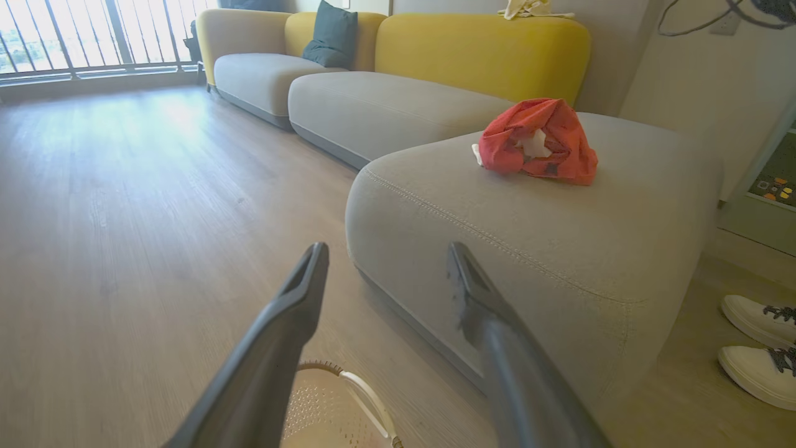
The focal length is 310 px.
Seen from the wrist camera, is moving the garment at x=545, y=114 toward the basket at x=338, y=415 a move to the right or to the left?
left
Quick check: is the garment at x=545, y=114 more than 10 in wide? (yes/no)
no
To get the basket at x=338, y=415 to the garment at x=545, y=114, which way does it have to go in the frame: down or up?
up
